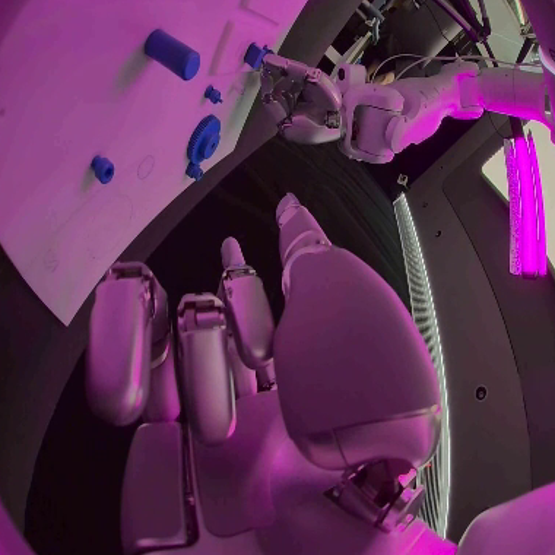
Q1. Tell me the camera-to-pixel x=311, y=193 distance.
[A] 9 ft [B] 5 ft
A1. B

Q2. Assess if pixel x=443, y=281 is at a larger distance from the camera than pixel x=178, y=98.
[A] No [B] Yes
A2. B

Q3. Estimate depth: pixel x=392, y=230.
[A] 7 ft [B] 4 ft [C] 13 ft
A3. A

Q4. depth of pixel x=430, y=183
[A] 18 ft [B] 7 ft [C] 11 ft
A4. B

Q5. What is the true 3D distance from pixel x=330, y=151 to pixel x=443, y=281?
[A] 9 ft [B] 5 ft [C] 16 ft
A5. B

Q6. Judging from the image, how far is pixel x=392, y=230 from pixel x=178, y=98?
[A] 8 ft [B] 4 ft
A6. A

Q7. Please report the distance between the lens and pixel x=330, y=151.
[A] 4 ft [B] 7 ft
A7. B

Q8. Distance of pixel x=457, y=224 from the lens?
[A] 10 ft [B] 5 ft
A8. B

